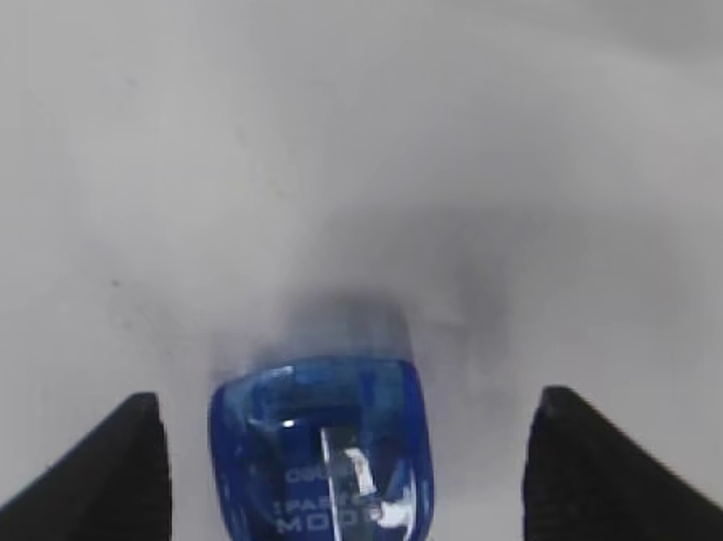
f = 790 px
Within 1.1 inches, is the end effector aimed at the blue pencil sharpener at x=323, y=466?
Yes.
